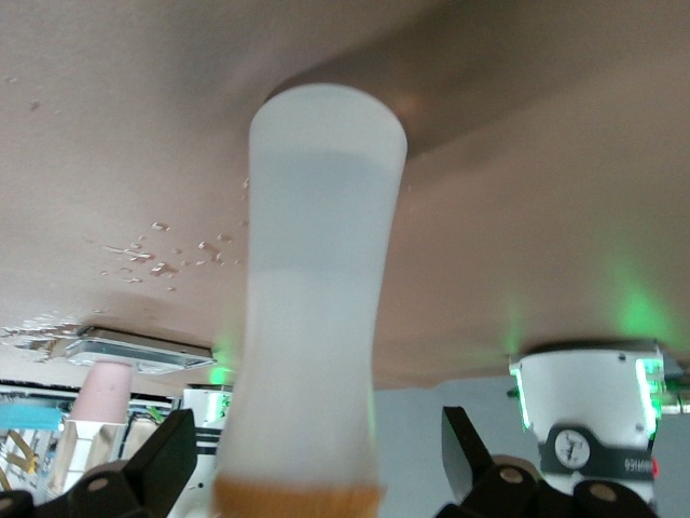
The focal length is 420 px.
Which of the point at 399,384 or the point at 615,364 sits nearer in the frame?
the point at 615,364

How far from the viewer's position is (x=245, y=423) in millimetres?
128

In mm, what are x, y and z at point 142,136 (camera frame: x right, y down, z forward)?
(-98, -59, 198)

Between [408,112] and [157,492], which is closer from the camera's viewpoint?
[157,492]

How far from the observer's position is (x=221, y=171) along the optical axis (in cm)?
22.1

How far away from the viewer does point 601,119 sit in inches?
6.68

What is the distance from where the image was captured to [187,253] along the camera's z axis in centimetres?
32.4

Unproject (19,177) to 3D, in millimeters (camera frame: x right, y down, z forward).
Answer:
(-188, -48, 237)

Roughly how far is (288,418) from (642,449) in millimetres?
521

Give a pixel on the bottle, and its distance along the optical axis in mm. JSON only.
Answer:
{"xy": [318, 324], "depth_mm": 138}

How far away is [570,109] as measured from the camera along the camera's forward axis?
0.166m

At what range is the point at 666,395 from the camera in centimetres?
51.3

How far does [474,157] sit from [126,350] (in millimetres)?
571

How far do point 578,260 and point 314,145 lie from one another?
0.745 ft

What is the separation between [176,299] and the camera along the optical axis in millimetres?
440

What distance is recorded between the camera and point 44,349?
2.648 ft

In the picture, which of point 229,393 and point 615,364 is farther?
point 229,393
